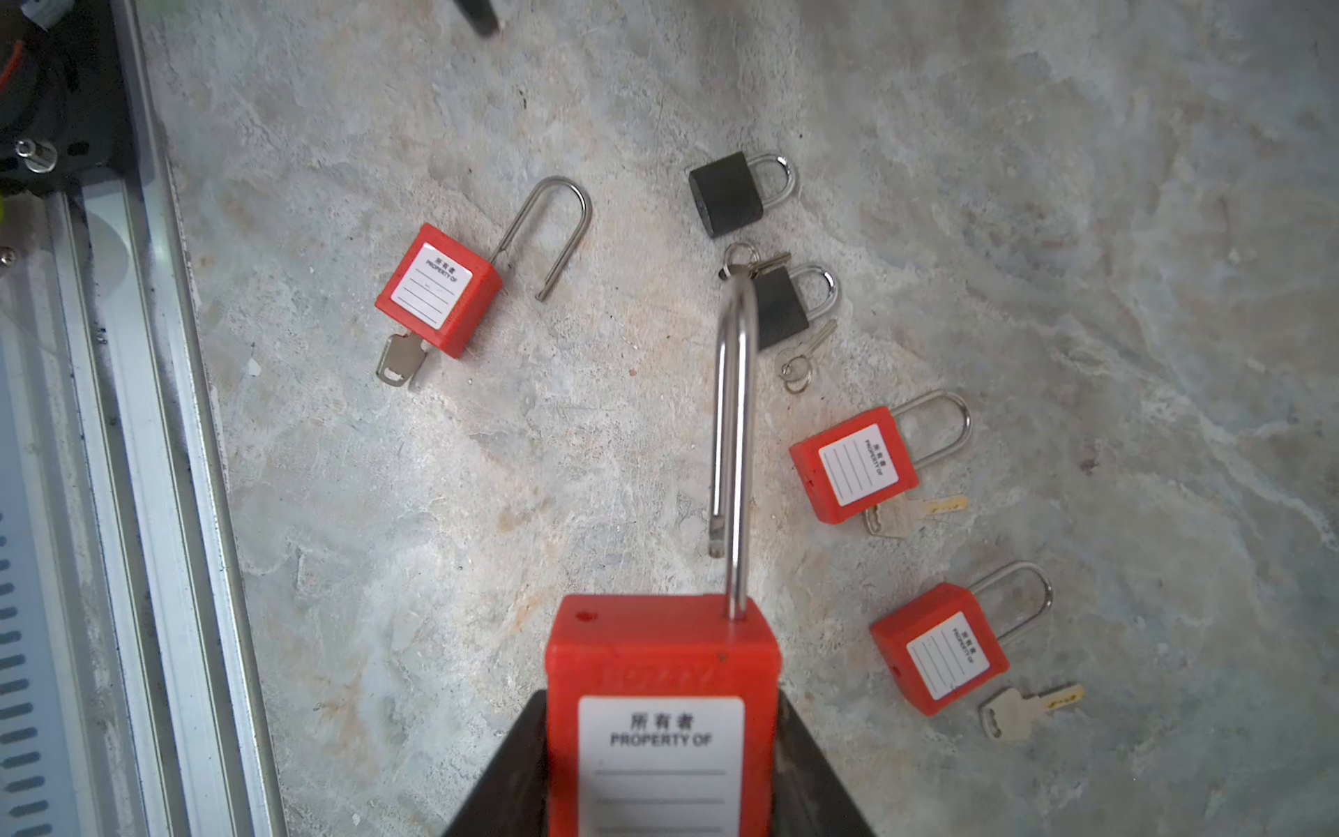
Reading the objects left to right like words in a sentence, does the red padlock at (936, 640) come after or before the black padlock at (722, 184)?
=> After.
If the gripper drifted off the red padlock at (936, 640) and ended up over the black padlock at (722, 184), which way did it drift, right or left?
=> Left.
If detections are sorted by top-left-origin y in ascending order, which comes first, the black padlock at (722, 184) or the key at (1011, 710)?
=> The black padlock.
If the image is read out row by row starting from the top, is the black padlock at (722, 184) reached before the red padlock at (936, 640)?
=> Yes.
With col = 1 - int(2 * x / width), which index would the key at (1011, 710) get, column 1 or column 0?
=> Column 0.
